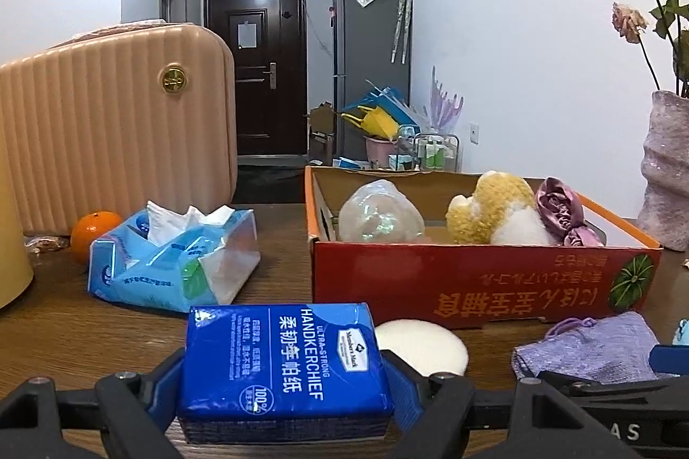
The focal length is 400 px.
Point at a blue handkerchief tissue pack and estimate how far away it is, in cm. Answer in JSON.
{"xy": [283, 371], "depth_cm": 13.0}
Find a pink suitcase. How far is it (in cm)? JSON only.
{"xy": [119, 121], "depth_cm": 37.7}
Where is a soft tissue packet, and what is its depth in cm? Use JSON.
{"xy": [177, 260], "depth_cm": 30.1}
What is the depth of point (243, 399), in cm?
12.1
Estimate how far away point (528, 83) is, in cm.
115.3
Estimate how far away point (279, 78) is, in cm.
426.9
